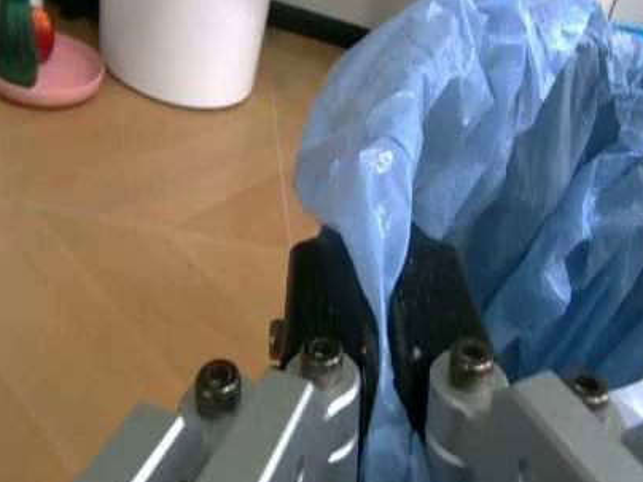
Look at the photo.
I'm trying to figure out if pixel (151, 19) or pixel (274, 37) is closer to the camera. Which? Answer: pixel (151, 19)
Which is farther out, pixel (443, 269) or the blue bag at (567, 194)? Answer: blue bag at (567, 194)
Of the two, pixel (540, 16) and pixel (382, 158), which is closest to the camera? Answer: pixel (382, 158)
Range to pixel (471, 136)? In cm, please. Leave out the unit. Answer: 16.6
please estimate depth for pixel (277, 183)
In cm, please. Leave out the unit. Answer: 98.8
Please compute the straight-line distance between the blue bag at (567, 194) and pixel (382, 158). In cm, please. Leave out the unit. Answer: 11.5
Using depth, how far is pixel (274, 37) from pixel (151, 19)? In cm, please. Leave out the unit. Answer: 55.9
